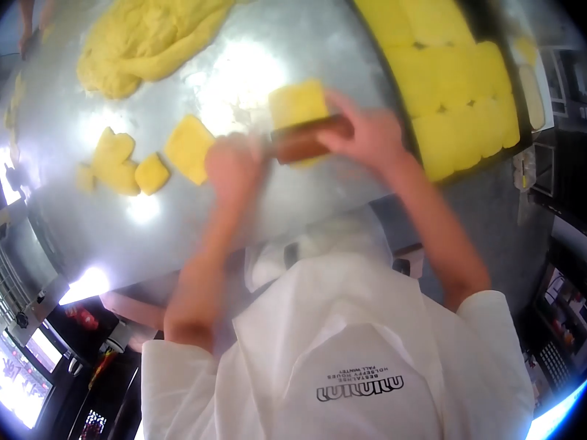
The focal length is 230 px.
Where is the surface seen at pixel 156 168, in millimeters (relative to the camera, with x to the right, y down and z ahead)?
(-260, -97, 365)

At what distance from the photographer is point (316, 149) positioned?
325mm

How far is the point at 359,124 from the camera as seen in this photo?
297mm

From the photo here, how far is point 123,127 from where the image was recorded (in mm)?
351

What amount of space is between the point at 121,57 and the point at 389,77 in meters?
0.50

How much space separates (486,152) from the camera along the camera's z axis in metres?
0.36

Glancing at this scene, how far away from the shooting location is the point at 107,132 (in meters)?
0.35

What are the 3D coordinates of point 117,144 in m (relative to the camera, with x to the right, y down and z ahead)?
(-0.384, -0.162, 0.361)

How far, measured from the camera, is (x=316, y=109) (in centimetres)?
35.3

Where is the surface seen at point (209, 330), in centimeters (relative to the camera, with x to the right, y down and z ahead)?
(-12.7, 17.2, 30.1)

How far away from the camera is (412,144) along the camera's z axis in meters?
0.35

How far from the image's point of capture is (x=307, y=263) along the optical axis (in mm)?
306

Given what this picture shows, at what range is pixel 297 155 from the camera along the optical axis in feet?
1.10
